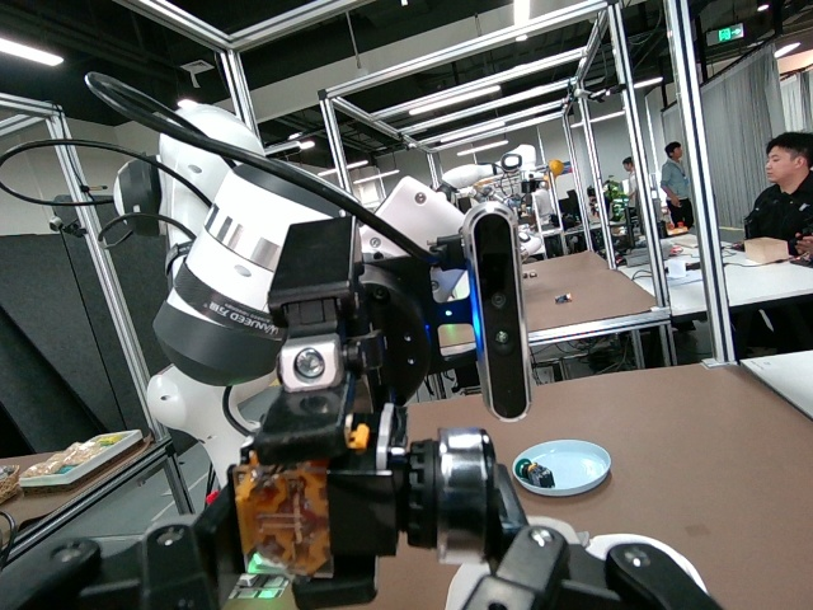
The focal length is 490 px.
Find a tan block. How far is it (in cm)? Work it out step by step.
Position in the image: (286, 514)
Edges: (238, 518), (328, 514)
Size in pixels = sqrt((328 - 238)^2 + (518 - 514)^2) = 90 px
Actual size: about 2.4 cm
Distance from the camera = focal length * actual size / size in pixels = 490 * 2.4 / 90 = 13.1 cm
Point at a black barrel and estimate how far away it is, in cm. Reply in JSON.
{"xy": [457, 497], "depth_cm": 12.4}
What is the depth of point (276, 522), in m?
0.126
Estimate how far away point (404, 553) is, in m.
0.817
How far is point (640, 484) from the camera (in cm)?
85.3
